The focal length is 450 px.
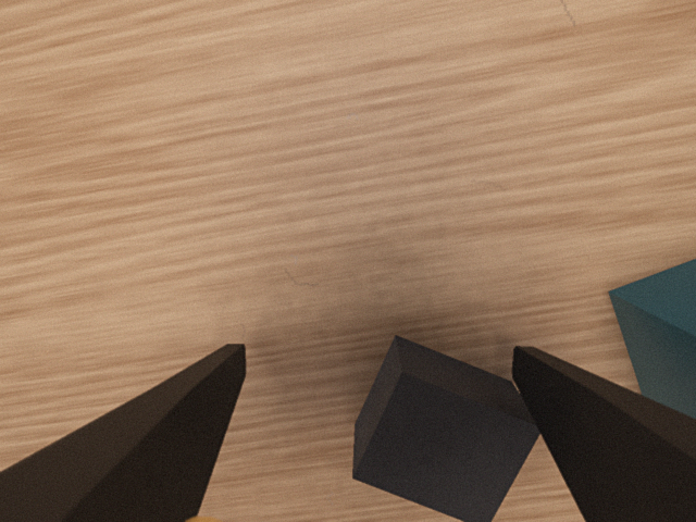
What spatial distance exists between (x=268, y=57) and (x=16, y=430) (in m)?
0.131

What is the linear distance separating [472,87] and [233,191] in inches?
2.61

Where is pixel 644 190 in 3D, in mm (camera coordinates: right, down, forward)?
(75, -18, 115)

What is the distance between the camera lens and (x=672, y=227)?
11.7 cm

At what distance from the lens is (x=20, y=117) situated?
11.8 centimetres

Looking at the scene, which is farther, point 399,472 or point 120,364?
point 120,364

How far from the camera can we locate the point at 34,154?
12.0cm

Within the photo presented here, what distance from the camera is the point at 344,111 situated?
0.375 ft

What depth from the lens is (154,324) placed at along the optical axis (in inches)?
5.04

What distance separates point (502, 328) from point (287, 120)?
0.080m

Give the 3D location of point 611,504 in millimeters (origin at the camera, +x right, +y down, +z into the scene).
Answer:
(40, 37, 68)

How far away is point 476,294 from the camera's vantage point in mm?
123

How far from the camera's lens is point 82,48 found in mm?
114

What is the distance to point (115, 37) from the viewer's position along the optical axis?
0.113 metres

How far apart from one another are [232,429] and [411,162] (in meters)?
0.092
